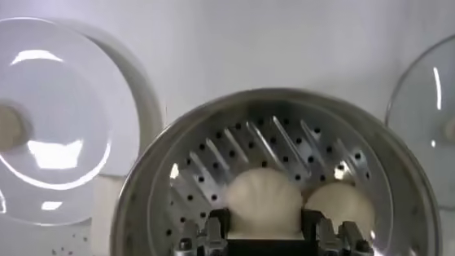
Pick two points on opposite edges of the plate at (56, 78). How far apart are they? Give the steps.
True size ≈ 31.7 cm
Edge pixels: (63, 27), (63, 223)
Size in the image = 223 − 27 = 196 px
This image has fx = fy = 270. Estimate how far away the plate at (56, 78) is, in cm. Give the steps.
Depth = focal length × true size / size in the image = 270 × 31.7 / 196 = 43.7 cm
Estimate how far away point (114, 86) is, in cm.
40.9
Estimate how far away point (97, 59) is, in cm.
40.1
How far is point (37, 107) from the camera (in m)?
0.427
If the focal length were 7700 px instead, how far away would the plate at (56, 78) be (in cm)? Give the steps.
Depth = focal length × true size / size in the image = 7700 × 31.7 / 196 = 1245.4 cm
